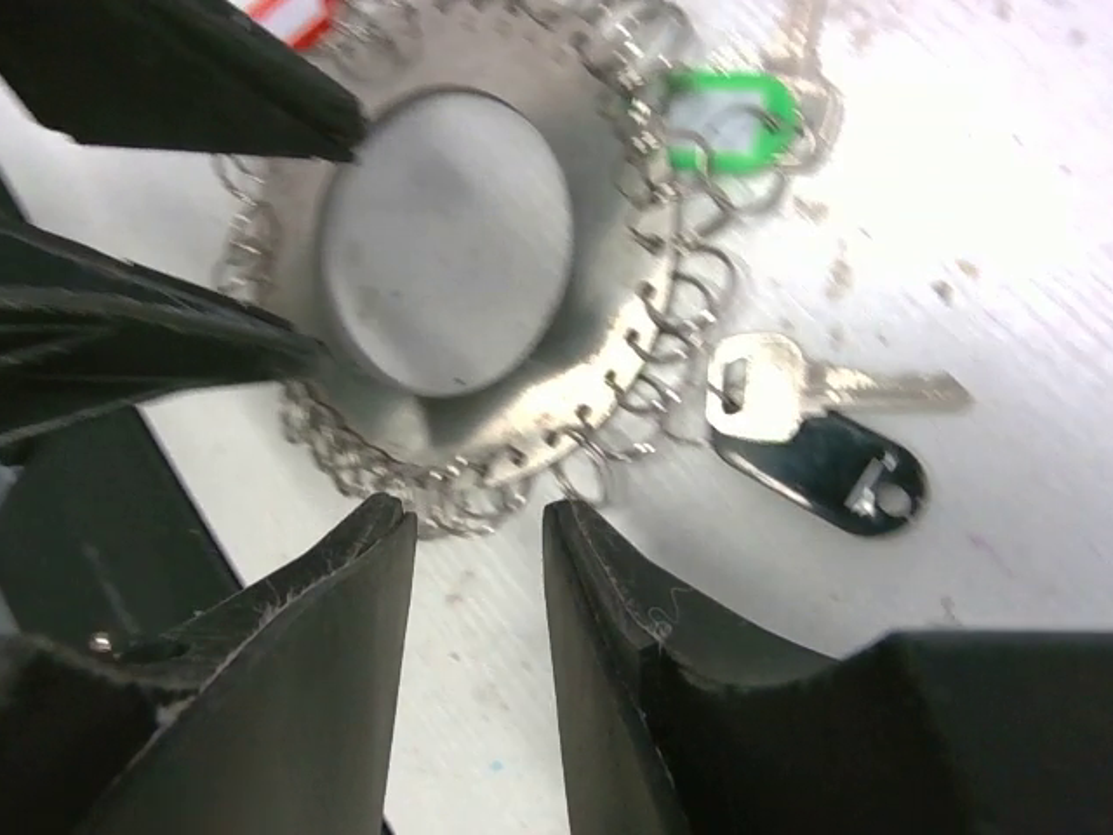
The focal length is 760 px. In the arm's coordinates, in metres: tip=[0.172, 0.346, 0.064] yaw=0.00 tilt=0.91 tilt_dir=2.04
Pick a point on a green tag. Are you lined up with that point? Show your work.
Green tag: at (733, 108)
Spot straight below the gripper: (590, 468)
Gap right in the picture ≈ 0.035 m
Gap up in the picture ≈ 0.087 m
Picture right, in the arm's axes = (cos(yaw), sin(yaw)) = (cos(0.00), sin(0.00)) = (1.000, 0.000)
Picture up, in the arm's axes = (-sin(yaw), cos(yaw)) = (0.000, 1.000)
Move = gap right × picture right + gap up × picture up = 0.035 × (1.000, 0.000) + 0.087 × (0.000, 1.000) = (0.035, 0.087) m
Target = tip + move = (0.172, 0.346) + (0.035, 0.087) = (0.207, 0.433) m
Length of the move = √(0.035² + 0.087²) = 0.094 m
Lined up (within 0.02 m)? 0.094 ≥ 0.02, so no
